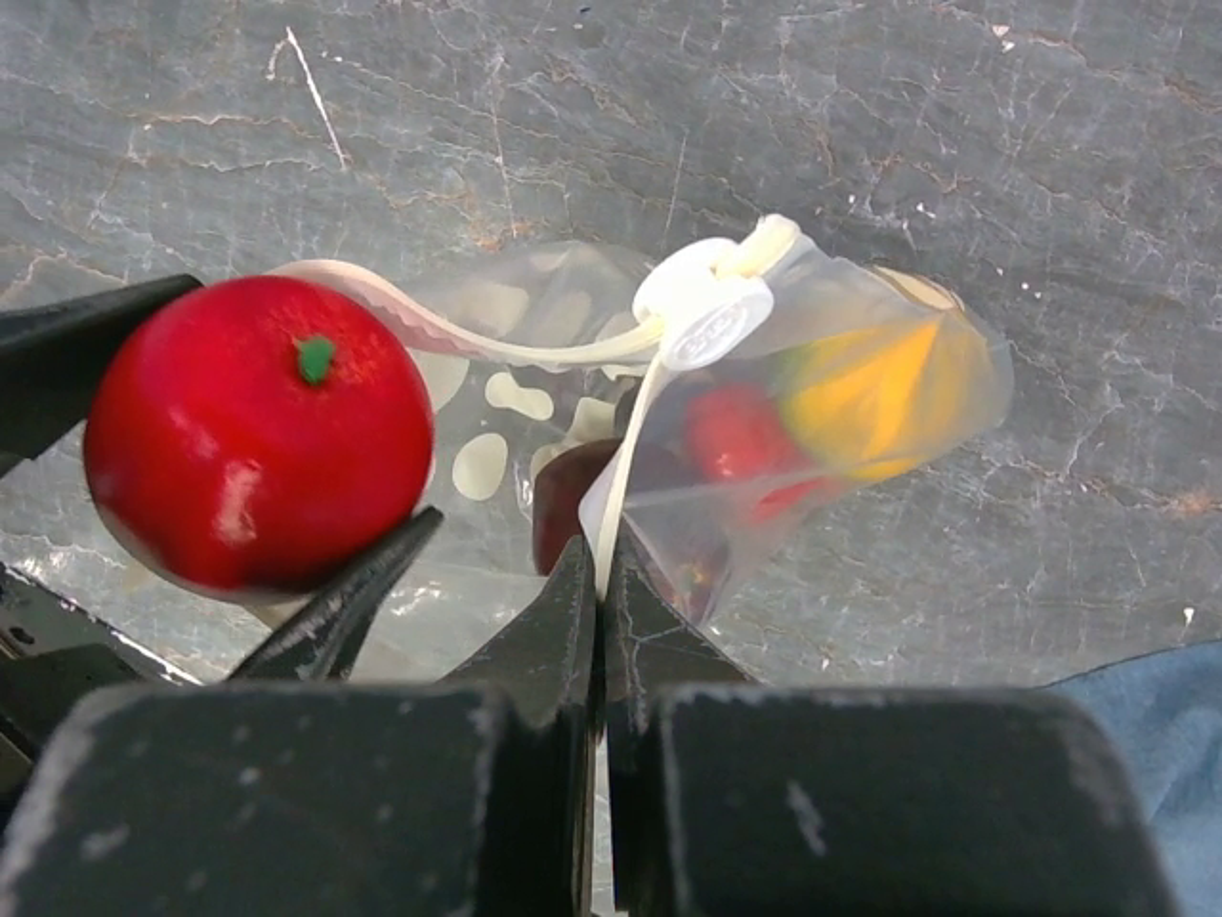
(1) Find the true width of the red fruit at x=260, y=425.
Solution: Something like 8 cm.
